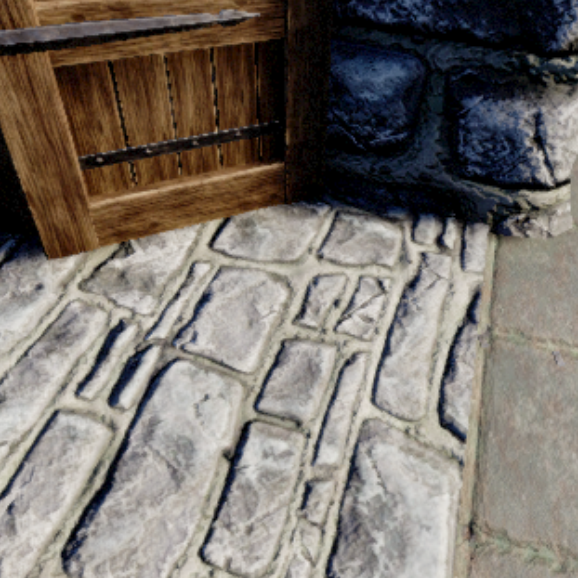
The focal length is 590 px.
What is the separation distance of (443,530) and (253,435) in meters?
0.45

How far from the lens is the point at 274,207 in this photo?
1928mm

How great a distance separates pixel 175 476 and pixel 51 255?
75 centimetres

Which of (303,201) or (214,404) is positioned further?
(303,201)

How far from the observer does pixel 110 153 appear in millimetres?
1607

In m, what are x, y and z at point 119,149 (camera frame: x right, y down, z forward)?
(-0.44, -0.38, 1.61)

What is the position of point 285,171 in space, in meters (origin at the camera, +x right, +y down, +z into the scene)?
(-0.01, -0.37, 1.82)

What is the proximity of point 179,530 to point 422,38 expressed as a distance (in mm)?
1260

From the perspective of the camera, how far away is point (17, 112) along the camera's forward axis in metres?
1.41

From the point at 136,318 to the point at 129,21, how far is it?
2.45 feet

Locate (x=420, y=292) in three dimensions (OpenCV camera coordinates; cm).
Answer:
(38, 1, 168)

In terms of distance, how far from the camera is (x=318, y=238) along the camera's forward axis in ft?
6.00

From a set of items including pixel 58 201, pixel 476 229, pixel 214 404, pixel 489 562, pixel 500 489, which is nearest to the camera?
pixel 489 562

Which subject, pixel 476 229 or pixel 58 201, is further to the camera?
pixel 476 229

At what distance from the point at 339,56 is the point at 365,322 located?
2.41ft

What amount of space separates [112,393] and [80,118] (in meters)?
0.67

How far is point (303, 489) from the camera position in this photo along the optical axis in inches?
52.7

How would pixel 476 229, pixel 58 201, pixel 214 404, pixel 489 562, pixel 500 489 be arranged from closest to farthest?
pixel 489 562, pixel 500 489, pixel 214 404, pixel 58 201, pixel 476 229

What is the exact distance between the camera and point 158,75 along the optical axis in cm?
149

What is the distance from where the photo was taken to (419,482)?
1.33 meters

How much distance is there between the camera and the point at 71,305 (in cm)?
168

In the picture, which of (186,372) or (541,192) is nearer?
(186,372)

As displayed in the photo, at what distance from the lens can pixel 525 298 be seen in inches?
66.7
